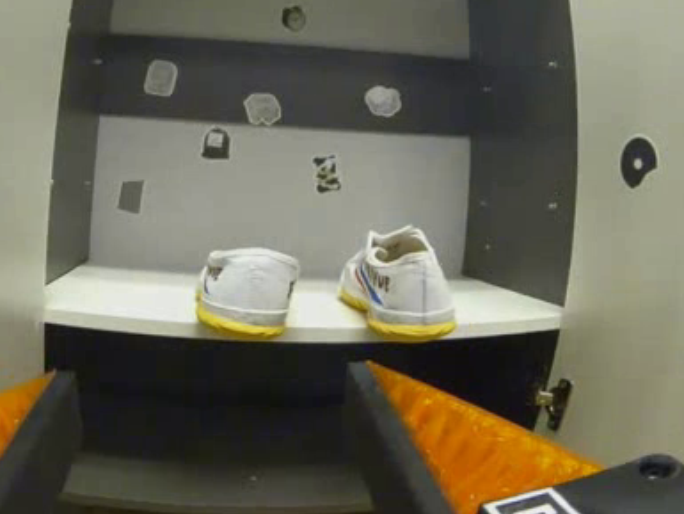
the spot at column 311, row 294 distance from lens (centimeters):
62
depth separation the spot at column 540, row 465 to the spot at column 141, row 182 (centimeters):
56
range to the spot at column 57, row 290 (centimeters):
48
estimated 3D distance, the spot at column 322, row 417 to the spot at column 311, row 294 (centimeters):
20
the spot at column 480, row 459 depth (from camera) (centimeters):
12
depth reading for the spot at column 95, row 182 (centimeters):
66
the spot at column 322, row 417 depth from viewpoint (centimeters):
69
dist the spot at column 540, row 465 to the spot at column 141, row 182 (centimeters):
65
